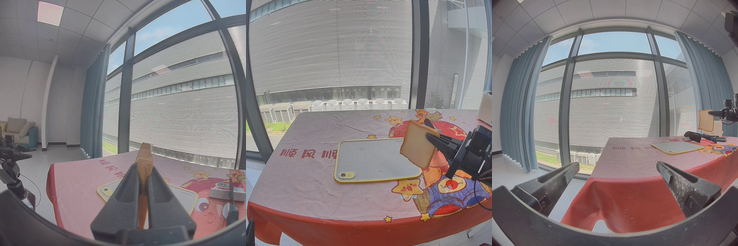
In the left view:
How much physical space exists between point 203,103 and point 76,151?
122.89 inches

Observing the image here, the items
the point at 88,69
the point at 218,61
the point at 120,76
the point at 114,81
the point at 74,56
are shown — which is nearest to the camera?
the point at 218,61

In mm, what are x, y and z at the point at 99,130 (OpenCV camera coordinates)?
(-470, 146, 1986)

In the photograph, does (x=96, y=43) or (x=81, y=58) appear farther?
(x=81, y=58)

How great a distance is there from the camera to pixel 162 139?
3.546 feet

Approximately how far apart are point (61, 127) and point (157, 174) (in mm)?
3738

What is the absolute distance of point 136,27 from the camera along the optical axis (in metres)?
1.448

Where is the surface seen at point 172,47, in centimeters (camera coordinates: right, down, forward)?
(57.0, -93.9, 90.6)

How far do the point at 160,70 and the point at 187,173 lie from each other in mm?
1180

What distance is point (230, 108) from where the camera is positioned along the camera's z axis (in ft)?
1.597

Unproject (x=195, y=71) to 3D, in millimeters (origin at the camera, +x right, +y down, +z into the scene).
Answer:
(698, -510, 715)

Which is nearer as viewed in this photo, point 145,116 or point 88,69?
point 145,116

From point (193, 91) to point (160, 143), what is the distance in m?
0.697

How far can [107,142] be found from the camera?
2.258 metres

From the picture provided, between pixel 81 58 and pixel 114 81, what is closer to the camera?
pixel 114 81

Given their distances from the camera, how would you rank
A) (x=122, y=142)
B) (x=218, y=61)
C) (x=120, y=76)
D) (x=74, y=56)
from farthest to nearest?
1. (x=74, y=56)
2. (x=120, y=76)
3. (x=122, y=142)
4. (x=218, y=61)

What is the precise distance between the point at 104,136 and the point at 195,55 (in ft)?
7.244

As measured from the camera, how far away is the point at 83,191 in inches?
10.42

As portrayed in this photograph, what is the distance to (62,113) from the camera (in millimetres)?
3152

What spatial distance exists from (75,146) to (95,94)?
204.9cm

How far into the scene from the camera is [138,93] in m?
1.419

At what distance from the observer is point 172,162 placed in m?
0.459

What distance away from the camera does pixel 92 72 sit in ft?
8.121
